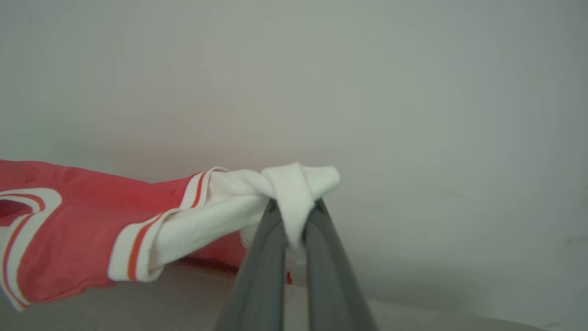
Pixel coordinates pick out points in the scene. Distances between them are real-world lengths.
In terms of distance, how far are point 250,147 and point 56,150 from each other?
1.136ft

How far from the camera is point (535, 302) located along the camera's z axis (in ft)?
1.383

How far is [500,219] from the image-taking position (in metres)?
0.326

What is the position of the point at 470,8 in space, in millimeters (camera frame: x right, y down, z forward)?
(158, -140, 197)

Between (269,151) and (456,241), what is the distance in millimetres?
328

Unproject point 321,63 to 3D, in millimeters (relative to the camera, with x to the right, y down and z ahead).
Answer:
(29, -107, 240)

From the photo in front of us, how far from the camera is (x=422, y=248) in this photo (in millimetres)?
382

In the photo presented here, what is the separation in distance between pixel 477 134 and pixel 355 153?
0.455 feet

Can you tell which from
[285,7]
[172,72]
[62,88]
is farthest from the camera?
[62,88]

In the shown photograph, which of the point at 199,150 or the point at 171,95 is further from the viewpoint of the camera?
the point at 199,150

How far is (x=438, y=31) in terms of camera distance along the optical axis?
0.690 ft

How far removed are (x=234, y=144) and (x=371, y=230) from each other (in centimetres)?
25.3

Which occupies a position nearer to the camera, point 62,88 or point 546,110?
point 546,110

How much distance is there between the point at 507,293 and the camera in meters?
0.416

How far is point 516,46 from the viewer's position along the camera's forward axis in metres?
0.207

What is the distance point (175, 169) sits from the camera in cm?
35.2

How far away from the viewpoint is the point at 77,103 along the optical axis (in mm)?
307

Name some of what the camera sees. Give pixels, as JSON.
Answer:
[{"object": "garment", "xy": [85, 224]}]
